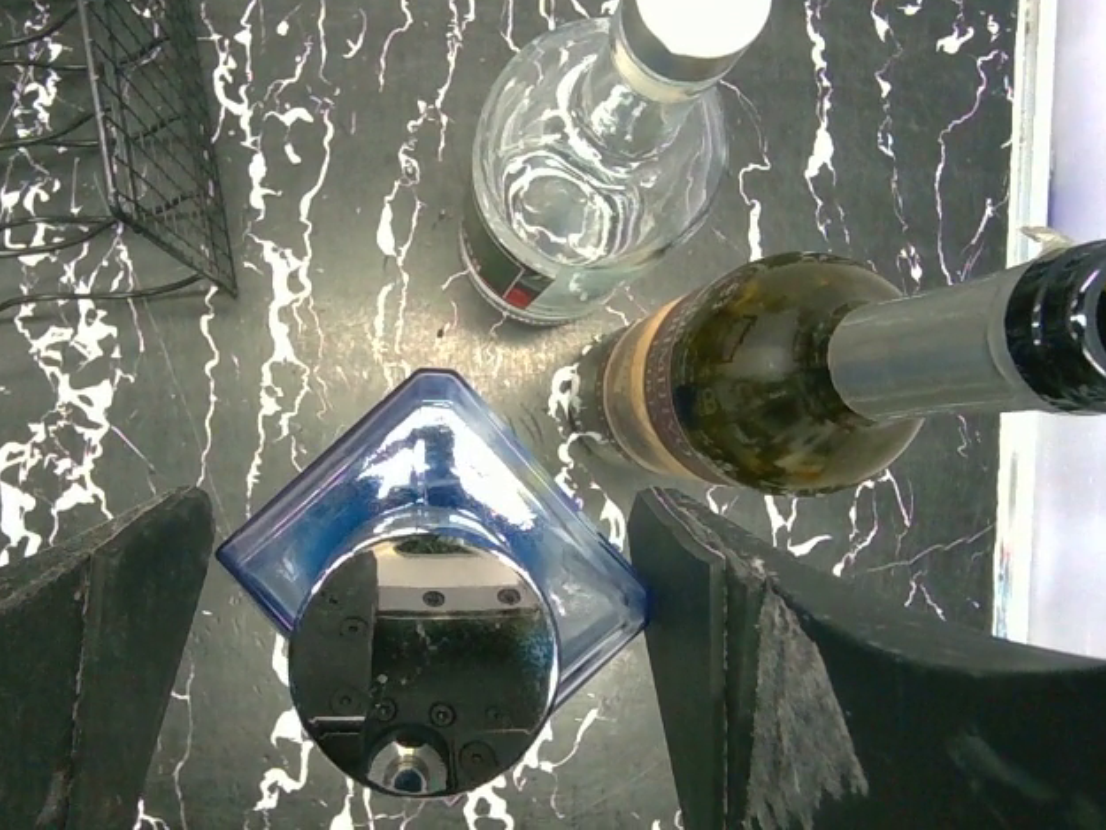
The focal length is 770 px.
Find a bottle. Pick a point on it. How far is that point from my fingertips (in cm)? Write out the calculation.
Where the fingertips would meet: at (420, 504), depth ≈ 14.9 cm
Bottle: at (599, 153), depth ≈ 23.9 cm
Ahead = object depth - fingertip depth = 23.9 - 14.9 = 9.0 cm
Right of the fingertips ≈ 5.1 cm
Down from the fingertips ≈ -9.9 cm
Straight-line distance = √(ahead² + right² + down²) = √(9.0² + 5.1² + (-9.9)²) = 14.3 cm
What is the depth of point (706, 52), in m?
0.177
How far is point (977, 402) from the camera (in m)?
0.148
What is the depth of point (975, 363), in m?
0.140
